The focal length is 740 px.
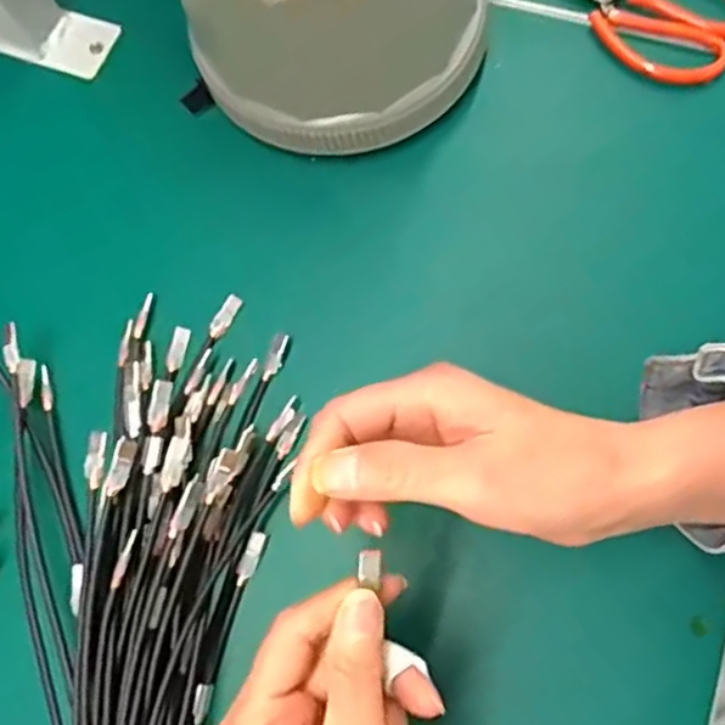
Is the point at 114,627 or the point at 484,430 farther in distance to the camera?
the point at 114,627

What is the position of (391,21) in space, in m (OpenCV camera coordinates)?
(0.026, -0.294, 0.632)

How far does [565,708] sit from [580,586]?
0.053 meters

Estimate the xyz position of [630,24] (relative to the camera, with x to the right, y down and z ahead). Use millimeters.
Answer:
(153, -192, 404)

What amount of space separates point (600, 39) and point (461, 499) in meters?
0.300

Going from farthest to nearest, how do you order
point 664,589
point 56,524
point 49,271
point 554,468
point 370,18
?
point 370,18, point 49,271, point 56,524, point 664,589, point 554,468

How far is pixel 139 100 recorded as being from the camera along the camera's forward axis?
44.5 cm

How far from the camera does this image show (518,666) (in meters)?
0.337

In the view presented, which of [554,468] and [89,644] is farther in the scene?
[89,644]

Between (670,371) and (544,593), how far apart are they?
0.392 ft

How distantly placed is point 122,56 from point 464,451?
0.343 meters

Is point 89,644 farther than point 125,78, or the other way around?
point 125,78

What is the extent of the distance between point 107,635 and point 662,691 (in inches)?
9.58

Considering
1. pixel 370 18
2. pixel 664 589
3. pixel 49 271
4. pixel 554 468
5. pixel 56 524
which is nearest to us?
pixel 554 468

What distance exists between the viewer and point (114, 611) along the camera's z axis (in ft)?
1.089

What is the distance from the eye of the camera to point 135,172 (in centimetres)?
43.7

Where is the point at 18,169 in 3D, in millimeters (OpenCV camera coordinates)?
(-192, -109, 436)

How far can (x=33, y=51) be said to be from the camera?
0.454 m

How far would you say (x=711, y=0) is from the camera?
1.283ft

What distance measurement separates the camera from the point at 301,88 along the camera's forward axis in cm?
65.4

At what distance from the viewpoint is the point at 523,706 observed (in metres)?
0.333

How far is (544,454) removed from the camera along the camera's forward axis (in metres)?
0.245

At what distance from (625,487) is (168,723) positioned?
0.705ft
